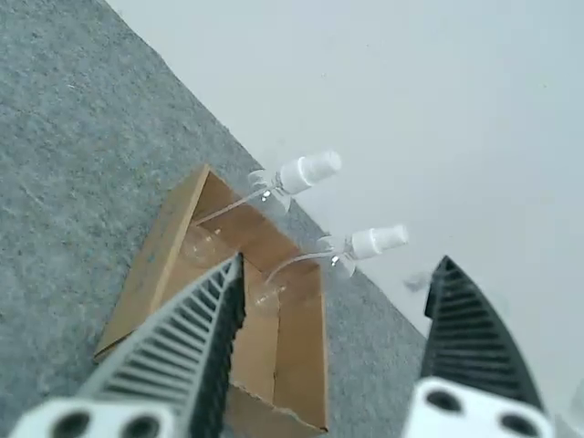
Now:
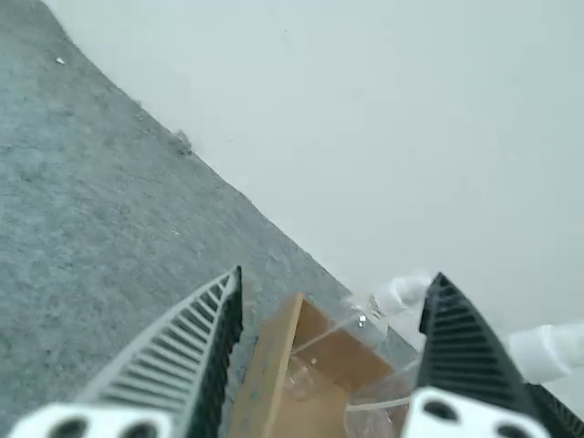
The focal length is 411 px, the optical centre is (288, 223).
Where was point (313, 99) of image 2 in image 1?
out of view
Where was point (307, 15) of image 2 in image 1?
out of view
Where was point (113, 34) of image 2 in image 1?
out of view
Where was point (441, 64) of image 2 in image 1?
out of view
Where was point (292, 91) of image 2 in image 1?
out of view
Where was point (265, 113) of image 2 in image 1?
out of view
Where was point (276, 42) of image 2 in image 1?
out of view
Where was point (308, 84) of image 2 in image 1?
out of view
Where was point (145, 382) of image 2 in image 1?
on the gripper
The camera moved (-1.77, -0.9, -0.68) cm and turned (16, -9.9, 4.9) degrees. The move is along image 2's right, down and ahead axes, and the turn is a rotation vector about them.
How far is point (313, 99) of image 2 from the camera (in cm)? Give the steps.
Match in image 1: out of view, so can't triangulate
Depth ≈ 49.9 cm
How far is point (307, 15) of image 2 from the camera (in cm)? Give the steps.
Match in image 1: out of view, so can't triangulate
Depth ≈ 46.3 cm
